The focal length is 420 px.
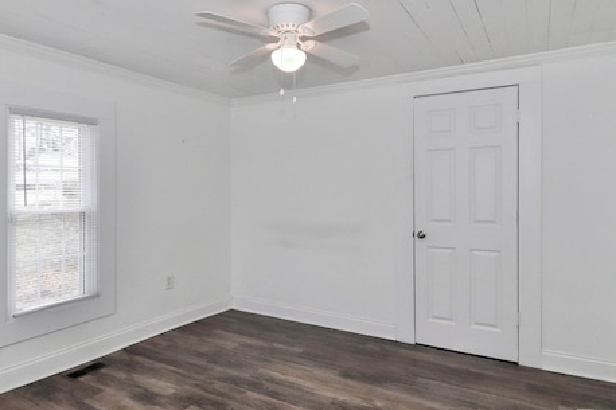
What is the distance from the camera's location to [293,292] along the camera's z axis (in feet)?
14.0

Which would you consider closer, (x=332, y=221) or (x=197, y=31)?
(x=197, y=31)

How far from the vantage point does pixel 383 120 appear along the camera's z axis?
3.77 metres

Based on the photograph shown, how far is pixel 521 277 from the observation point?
327 cm

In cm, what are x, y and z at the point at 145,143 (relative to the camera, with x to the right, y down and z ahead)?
(-144, -55, 361)

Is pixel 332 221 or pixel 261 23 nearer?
pixel 261 23

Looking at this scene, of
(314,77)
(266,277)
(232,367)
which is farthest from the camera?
(266,277)

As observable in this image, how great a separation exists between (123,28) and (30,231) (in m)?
1.52

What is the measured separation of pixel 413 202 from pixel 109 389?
273cm

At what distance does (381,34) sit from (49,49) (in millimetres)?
2291

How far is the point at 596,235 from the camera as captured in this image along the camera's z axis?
3.03 meters

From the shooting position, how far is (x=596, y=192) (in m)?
3.02

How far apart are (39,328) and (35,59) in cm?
188

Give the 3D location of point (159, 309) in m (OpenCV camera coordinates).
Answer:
(-1.38, 0.97, 3.78)

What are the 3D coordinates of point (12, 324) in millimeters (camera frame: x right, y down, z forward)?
(-1972, 798, 2681)

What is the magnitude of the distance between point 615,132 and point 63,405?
4.02 metres

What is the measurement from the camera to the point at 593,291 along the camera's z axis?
10.0 ft

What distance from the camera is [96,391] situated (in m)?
2.68

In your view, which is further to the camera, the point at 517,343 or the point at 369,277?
the point at 369,277

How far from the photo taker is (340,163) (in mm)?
3993

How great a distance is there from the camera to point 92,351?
320cm

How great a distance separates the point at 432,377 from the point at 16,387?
284 cm

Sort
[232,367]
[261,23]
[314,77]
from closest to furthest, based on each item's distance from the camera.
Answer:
[261,23]
[232,367]
[314,77]
